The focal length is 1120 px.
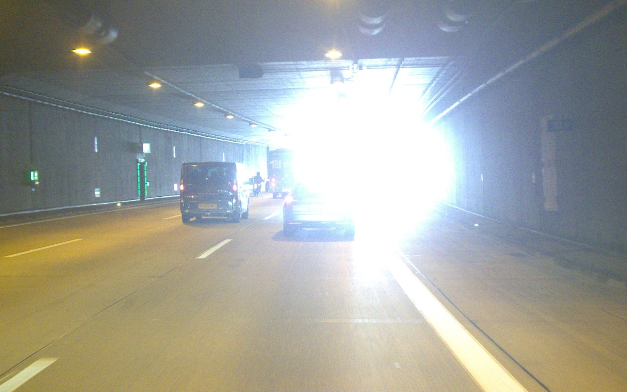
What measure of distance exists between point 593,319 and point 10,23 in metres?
21.8

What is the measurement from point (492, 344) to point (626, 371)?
163cm

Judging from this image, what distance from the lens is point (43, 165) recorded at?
4161cm

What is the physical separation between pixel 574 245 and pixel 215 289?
9.61m

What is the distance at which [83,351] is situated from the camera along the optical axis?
31.6 feet

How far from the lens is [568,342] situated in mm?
10303

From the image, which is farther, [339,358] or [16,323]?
[16,323]

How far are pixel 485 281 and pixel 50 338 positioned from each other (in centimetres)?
772

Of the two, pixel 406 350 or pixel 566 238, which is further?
pixel 566 238

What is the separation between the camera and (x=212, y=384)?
8198 millimetres

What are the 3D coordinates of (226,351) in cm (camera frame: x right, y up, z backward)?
(-72, -136, -957)

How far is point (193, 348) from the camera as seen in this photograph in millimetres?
9954

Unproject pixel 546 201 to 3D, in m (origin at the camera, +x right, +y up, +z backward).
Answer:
(5.57, -0.21, -26.48)

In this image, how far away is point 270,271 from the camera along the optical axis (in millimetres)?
17655

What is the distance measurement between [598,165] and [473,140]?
21.7m

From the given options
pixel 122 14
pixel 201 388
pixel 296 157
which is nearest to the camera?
pixel 201 388

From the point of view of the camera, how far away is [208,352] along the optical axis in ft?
31.6

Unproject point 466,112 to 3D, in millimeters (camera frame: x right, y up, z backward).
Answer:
(6196, 3175, -44782)

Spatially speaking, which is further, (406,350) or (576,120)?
(576,120)

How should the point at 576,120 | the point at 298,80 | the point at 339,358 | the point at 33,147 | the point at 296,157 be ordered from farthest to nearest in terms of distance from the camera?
1. the point at 296,157
2. the point at 298,80
3. the point at 33,147
4. the point at 576,120
5. the point at 339,358

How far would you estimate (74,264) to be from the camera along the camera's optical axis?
18615 millimetres

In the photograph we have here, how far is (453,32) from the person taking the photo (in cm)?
3221

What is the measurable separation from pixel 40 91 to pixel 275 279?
2645 cm
